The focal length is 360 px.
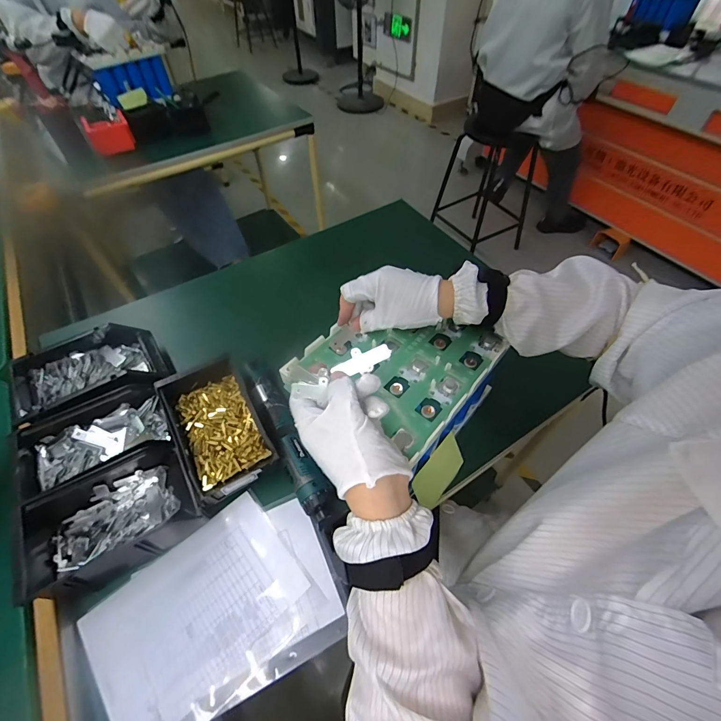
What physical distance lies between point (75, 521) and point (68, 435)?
109mm

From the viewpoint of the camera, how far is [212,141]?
3.701ft

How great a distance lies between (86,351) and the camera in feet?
1.834

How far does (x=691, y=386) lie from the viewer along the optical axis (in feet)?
0.859

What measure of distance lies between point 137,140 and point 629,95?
5.701 ft

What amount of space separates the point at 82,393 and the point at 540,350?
1.915 feet

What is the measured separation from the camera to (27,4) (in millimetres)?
1110

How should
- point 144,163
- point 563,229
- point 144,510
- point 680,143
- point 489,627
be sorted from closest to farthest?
point 489,627 → point 144,510 → point 144,163 → point 680,143 → point 563,229

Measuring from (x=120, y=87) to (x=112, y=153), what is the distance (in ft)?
0.950

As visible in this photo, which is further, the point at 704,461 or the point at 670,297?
the point at 670,297

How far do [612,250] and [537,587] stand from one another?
1925 mm

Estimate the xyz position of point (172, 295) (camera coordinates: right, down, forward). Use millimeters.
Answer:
(-402, -138, 767)

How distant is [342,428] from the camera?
28.4 cm

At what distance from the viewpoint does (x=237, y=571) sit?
42.3cm

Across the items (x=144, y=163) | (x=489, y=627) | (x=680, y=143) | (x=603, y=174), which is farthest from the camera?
(x=603, y=174)

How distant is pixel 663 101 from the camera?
49.98 inches

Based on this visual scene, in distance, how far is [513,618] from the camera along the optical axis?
271 mm

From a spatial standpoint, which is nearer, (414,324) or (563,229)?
(414,324)

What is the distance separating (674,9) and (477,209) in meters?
0.915

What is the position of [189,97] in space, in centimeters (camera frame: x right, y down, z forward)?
(-56.3, -86.3, 118.1)

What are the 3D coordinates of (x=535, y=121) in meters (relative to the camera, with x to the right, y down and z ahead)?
(0.630, -0.858, 1.292)

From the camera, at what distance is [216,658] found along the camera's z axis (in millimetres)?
374

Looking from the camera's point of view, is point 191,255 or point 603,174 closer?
point 603,174
